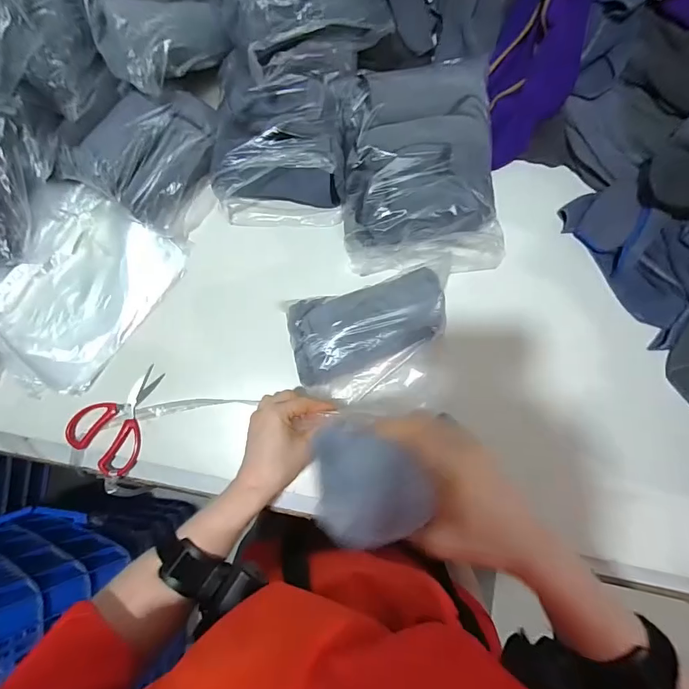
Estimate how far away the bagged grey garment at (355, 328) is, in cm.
45.7
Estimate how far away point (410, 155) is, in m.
0.449
